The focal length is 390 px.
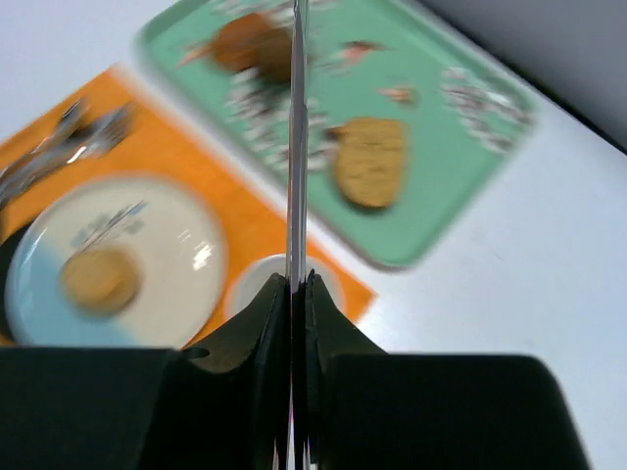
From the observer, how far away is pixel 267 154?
1.480 feet

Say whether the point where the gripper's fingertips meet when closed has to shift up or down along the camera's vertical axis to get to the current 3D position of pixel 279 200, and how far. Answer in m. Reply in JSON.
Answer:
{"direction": "up", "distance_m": 0.063}

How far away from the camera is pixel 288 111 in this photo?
47.0cm

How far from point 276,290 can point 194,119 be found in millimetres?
395

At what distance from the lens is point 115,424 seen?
0.03 meters

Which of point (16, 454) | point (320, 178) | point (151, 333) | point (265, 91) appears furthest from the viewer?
point (265, 91)

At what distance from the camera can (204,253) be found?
0.40m

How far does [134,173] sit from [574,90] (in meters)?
0.56

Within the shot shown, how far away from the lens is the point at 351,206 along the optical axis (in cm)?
43.7

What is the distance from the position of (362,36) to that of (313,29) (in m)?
0.07

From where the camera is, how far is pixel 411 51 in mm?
513

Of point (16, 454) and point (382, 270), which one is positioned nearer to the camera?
point (16, 454)

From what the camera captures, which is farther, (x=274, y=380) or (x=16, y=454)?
(x=274, y=380)

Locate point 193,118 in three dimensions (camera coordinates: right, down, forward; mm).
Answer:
(-145, -147, 461)

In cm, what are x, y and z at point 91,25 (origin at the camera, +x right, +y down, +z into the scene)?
(-29.0, -28.0, 49.4)

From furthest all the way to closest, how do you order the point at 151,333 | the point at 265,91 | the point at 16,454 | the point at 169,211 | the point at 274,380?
the point at 265,91, the point at 169,211, the point at 151,333, the point at 274,380, the point at 16,454

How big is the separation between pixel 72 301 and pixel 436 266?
36.6 centimetres

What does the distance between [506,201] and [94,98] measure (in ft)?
1.68

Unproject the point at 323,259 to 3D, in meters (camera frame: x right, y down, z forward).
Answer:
(0.011, 0.021, 0.413)

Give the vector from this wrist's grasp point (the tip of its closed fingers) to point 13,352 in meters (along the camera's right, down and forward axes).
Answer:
(-0.021, -0.007, -0.115)

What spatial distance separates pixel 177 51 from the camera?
0.49m

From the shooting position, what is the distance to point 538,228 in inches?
17.65

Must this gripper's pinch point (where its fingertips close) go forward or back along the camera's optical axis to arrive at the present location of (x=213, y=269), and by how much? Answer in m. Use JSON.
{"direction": "forward", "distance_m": 0.246}

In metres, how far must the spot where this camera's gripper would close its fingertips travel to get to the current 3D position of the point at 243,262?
0.26

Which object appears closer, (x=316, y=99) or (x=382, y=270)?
(x=382, y=270)

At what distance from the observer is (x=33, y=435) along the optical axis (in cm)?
3.0

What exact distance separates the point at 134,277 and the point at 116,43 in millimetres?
323
